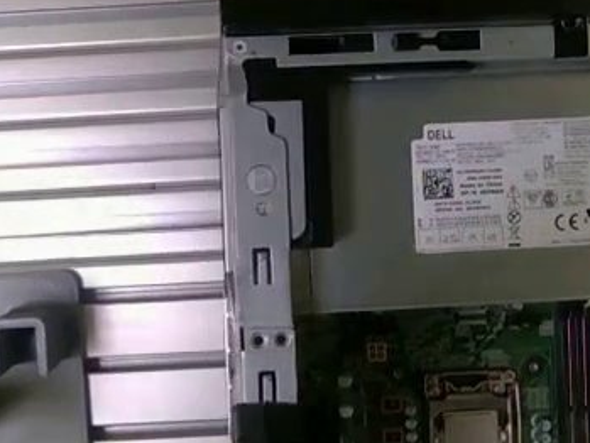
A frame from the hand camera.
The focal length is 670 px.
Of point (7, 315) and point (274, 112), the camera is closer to point (274, 112).
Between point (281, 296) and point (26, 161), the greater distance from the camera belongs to point (26, 161).
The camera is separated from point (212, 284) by 37.3 centimetres.
